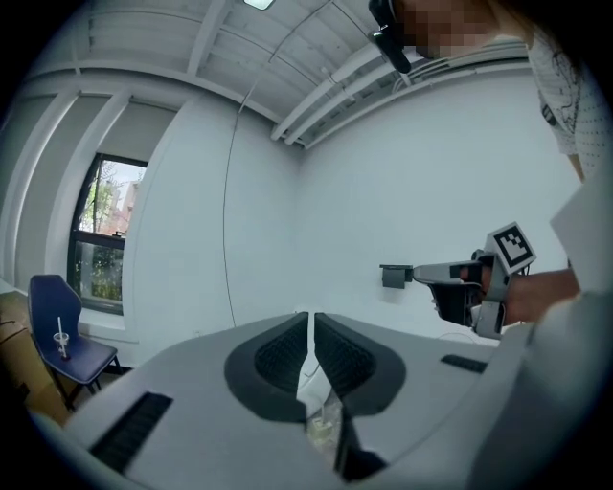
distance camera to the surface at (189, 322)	0.87 m
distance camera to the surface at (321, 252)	1.30 m
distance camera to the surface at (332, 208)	1.27 m
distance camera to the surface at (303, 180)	1.69 m
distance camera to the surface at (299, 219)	1.62 m
